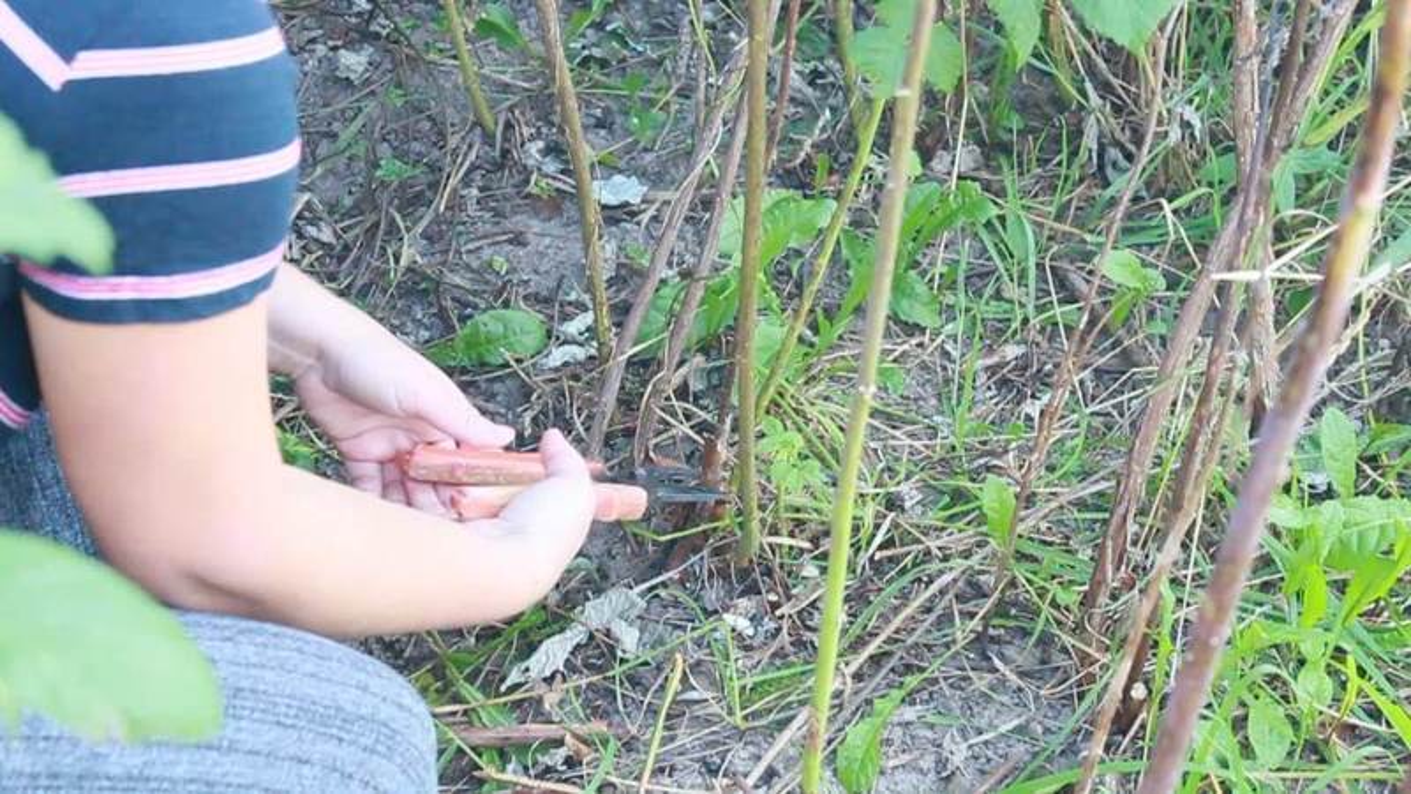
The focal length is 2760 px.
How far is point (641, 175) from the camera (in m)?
2.237
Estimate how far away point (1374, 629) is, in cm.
183.6
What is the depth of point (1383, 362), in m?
2.060
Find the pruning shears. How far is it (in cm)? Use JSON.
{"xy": [528, 470], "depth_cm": 164.7}
